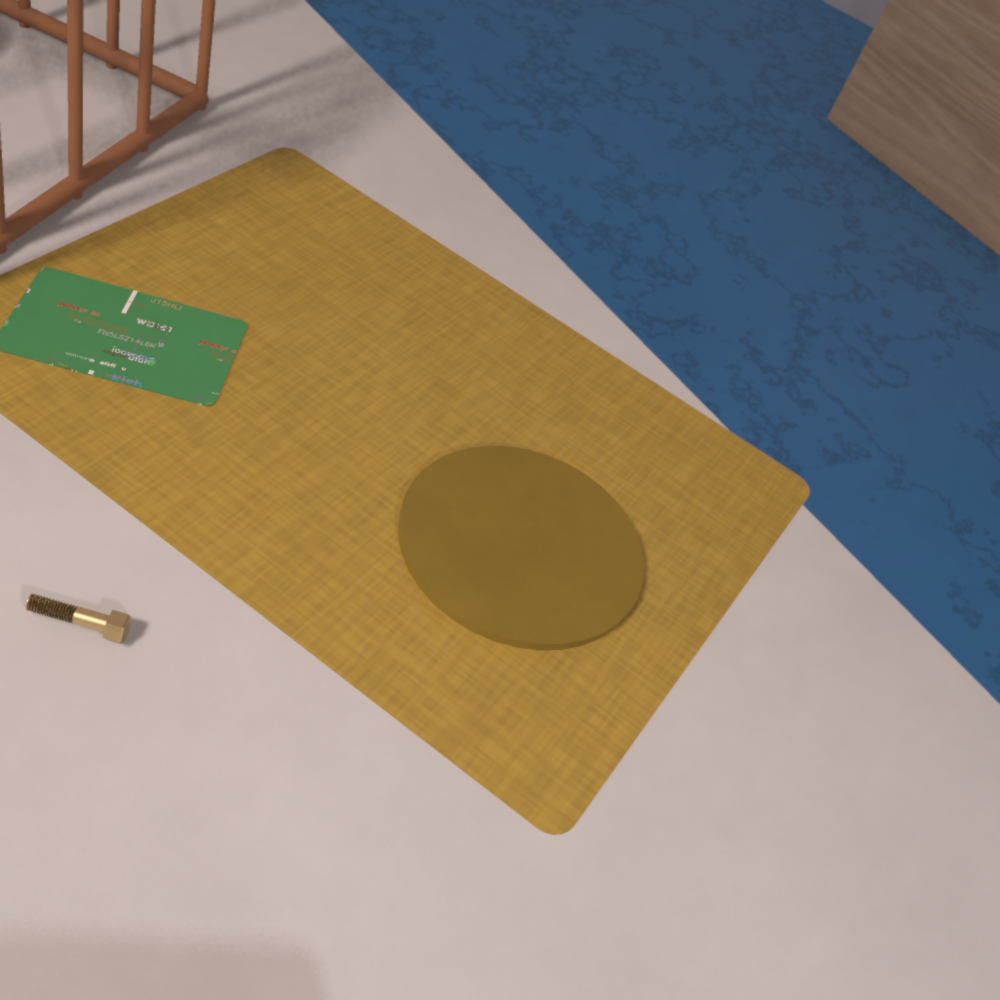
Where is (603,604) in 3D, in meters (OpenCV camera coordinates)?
(0.038, 0.039, 0.426)

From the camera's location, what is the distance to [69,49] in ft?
1.495

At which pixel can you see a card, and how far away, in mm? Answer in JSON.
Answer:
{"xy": [123, 336], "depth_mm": 456}

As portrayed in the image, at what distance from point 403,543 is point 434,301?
0.150 m

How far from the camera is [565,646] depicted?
411mm

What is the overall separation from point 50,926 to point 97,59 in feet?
1.461

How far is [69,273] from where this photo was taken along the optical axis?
47.2 centimetres

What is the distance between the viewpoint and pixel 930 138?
2.408 meters

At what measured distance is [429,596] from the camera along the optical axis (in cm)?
41.0

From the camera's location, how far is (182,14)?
635 millimetres

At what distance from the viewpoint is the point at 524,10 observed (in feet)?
8.353

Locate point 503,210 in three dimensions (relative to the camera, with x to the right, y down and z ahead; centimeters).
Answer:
(0.2, -14.9, 59.1)

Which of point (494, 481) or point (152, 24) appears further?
point (152, 24)

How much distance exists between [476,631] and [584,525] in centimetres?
7.1

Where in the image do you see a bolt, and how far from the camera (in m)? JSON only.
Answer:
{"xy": [83, 617], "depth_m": 0.362}

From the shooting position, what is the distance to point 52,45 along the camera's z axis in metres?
0.581

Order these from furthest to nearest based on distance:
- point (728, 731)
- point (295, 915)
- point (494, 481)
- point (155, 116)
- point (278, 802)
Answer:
point (155, 116) → point (494, 481) → point (728, 731) → point (278, 802) → point (295, 915)

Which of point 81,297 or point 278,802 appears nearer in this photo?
point 278,802

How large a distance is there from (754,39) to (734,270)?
1.020 m
